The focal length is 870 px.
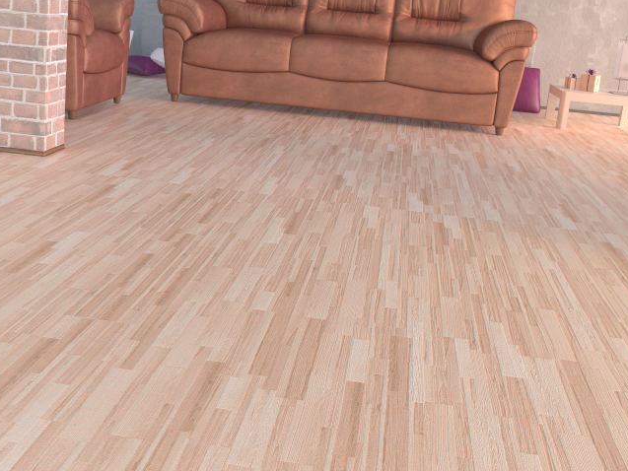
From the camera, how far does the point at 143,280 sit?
208cm

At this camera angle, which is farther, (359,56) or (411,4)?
(411,4)

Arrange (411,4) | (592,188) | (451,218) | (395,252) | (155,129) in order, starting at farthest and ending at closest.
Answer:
(411,4), (155,129), (592,188), (451,218), (395,252)

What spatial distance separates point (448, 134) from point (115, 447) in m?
3.81

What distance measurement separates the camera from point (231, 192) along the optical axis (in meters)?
3.04

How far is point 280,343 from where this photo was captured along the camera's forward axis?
180 centimetres

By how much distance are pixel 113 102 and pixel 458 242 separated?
9.33 feet

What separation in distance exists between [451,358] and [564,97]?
408cm

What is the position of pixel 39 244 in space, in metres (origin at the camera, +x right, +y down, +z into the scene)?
(-0.72, 0.02, 2.27)

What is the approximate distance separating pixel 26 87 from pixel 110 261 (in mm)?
1382

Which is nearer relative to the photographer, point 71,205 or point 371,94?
point 71,205

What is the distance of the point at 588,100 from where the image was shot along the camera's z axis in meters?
5.51

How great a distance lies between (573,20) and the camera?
646 cm

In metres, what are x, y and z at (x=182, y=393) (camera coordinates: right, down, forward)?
(-0.23, 0.28, 1.54)

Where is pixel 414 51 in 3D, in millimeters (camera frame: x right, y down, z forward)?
(573, -1048, 4960)

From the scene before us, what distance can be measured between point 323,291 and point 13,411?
90cm

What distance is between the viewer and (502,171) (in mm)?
3918

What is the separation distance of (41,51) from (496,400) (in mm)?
2316

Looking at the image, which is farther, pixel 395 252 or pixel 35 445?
pixel 395 252

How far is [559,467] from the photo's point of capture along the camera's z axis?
4.68ft

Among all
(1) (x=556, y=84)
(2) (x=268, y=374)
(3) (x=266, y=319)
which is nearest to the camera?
(2) (x=268, y=374)

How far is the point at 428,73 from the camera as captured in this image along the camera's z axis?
4944 mm

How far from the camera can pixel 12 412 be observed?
55.6 inches
